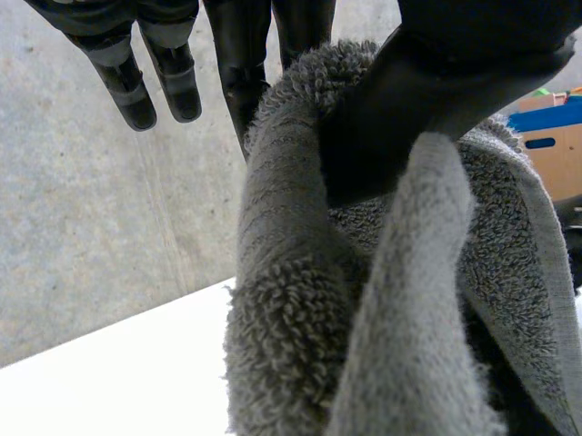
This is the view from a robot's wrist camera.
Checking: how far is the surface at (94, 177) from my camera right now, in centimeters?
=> Approximately 63.6 centimeters.
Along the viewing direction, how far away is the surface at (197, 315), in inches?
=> It's roughly 24.1 inches from the lens.
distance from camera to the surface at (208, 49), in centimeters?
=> 73.8 centimeters from the camera.
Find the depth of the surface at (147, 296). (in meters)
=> The depth is 0.696 meters.
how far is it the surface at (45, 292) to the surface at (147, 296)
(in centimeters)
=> Looks like 16.8 centimeters.
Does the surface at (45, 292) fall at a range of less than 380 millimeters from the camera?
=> no
